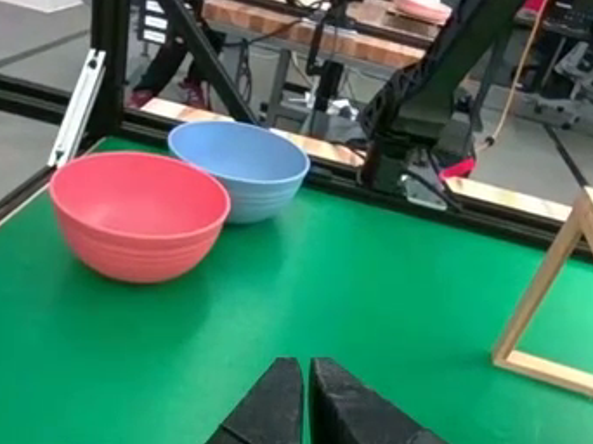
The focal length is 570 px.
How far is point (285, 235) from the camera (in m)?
0.621
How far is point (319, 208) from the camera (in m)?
0.690
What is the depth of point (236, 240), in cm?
59.4
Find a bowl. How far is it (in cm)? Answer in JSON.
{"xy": [139, 205], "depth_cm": 55.6}
